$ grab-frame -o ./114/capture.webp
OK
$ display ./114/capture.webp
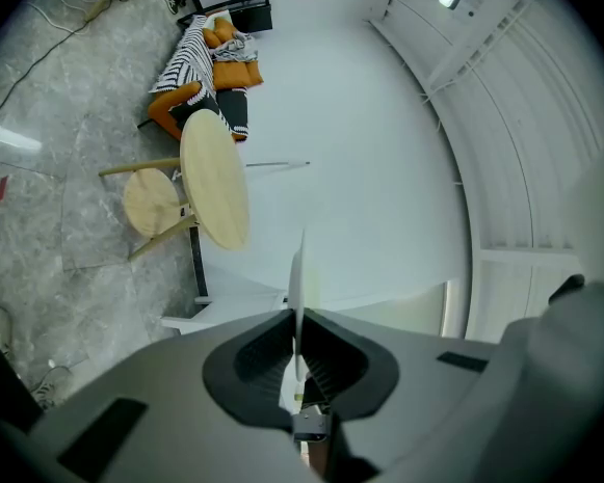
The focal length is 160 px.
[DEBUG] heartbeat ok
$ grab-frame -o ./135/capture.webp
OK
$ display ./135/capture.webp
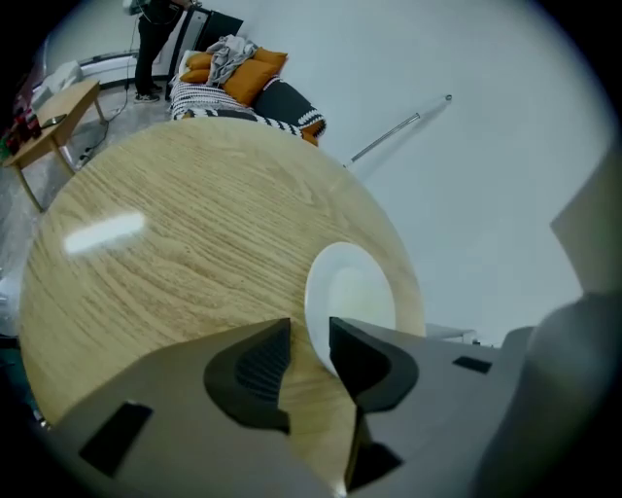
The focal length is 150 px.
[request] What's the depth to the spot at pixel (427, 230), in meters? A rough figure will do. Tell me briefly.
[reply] Maybe 0.5 meters.
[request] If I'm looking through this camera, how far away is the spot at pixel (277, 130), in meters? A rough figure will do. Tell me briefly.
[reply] Its depth is about 0.2 meters.
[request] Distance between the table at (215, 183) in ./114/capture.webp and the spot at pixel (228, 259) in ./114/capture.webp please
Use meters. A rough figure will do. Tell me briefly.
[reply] About 0.9 meters apart.
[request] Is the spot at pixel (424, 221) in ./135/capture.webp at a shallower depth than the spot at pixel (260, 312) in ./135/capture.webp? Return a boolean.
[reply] False
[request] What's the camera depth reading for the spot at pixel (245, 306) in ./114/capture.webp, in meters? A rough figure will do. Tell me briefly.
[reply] That's 1.0 meters.
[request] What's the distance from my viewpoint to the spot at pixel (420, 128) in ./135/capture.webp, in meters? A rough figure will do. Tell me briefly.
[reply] Maybe 0.4 meters.
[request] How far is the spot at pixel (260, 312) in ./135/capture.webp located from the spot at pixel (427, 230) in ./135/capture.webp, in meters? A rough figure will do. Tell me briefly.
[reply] Estimated: 0.7 meters.
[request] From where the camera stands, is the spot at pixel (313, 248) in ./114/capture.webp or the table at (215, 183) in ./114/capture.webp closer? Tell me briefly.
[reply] The table at (215, 183) in ./114/capture.webp is the nearer one.
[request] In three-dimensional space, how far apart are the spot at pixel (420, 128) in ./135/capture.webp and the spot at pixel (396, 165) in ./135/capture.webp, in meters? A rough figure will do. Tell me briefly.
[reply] About 0.2 meters.
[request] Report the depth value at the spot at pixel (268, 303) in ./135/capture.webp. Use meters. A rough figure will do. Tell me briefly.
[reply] About 0.1 meters from the camera.
